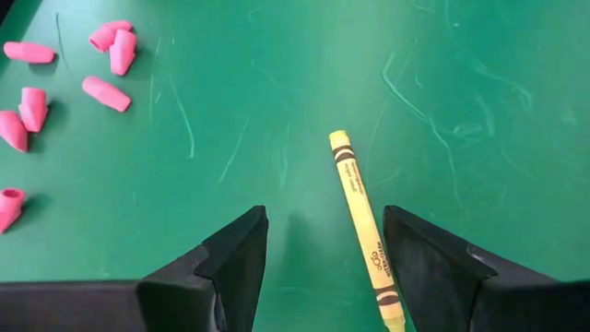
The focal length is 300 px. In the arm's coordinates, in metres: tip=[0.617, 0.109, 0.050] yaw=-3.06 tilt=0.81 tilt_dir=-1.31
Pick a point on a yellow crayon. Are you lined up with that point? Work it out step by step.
Yellow crayon: pixel (365, 225)
Where the gripper would land if lowered straight down: (330, 234)
Gap right in the picture ≈ 0.015 m
Gap up in the picture ≈ 0.002 m
Picture right, in the arm's axes = (cos(yaw), sin(yaw)) = (cos(-3.06), sin(-3.06)) = (-0.997, -0.082)
Picture up, in the arm's axes = (-sin(yaw), cos(yaw)) = (0.082, -0.997)
Move = gap right × picture right + gap up × picture up = 0.015 × (-0.997, -0.082) + 0.002 × (0.082, -0.997) = (-0.015, -0.003) m
New position = tip + move = (0.617, 0.109) + (-0.015, -0.003) = (0.602, 0.106) m
Distance to move = √((-0.015)² + (-0.003)²) = 0.015 m
Lined up (within 0.02 m)? 0.015 < 0.02, so yes
